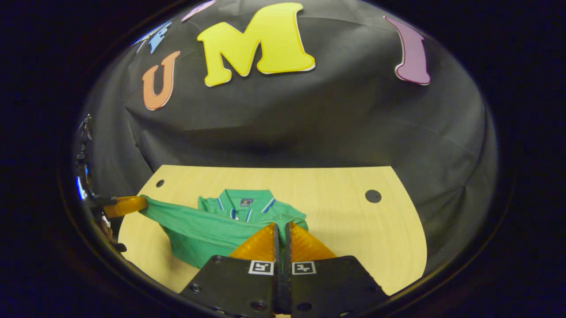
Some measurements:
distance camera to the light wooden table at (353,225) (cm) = 28.7
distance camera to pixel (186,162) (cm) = 63.3
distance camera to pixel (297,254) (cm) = 8.0
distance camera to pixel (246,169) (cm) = 50.1
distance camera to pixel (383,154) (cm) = 41.3
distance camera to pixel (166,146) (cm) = 56.8
